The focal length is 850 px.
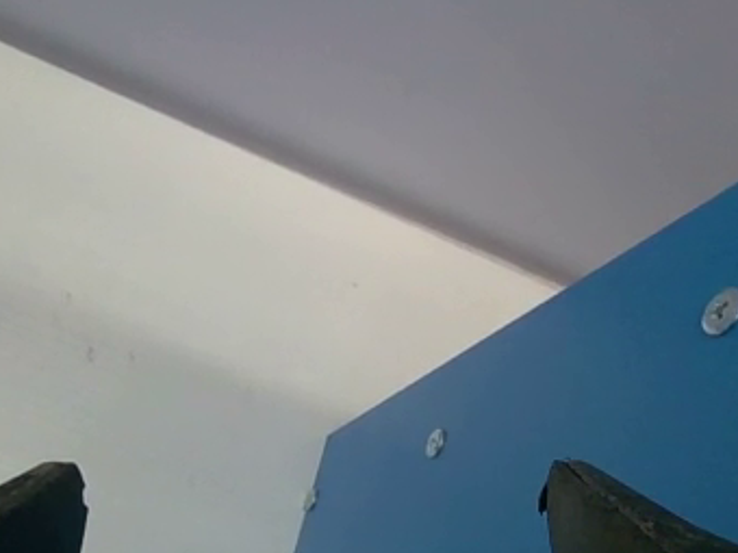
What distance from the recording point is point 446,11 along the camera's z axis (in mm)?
373

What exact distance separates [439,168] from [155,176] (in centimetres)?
14.8

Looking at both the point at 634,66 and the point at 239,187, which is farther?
the point at 239,187

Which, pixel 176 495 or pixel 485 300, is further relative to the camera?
pixel 485 300

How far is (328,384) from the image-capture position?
0.433m

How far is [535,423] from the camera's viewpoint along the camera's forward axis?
0.238 metres

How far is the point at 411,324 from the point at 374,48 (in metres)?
0.147

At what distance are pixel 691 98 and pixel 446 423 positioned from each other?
0.643ft

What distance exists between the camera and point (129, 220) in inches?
16.69

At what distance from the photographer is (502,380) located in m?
0.269

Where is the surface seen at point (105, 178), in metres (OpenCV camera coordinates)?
(-0.131, -0.048, 0.427)

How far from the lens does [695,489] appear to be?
16.8 centimetres

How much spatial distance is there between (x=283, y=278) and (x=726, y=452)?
0.305m

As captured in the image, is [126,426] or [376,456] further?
[126,426]

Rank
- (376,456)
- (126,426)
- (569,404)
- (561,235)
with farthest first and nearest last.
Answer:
(561,235) → (126,426) → (376,456) → (569,404)

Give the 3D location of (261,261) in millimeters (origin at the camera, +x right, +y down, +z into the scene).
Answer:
(-56, -7, 446)

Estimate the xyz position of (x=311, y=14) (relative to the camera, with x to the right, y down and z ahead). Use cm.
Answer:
(-2.6, -11.4, 38.9)

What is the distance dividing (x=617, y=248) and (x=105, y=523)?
31.7cm

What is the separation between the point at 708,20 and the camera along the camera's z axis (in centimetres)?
35.1

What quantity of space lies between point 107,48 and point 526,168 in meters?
0.218

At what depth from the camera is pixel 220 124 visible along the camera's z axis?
46.0cm

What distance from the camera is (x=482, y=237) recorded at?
1.651 ft

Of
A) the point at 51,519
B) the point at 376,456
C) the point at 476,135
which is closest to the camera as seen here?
the point at 51,519
